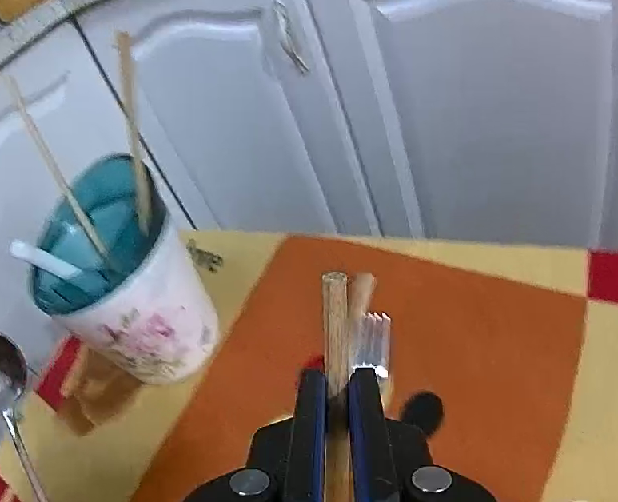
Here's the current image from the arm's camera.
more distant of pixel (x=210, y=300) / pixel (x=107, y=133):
pixel (x=107, y=133)
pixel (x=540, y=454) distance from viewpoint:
245 millimetres
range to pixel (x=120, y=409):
368 millimetres
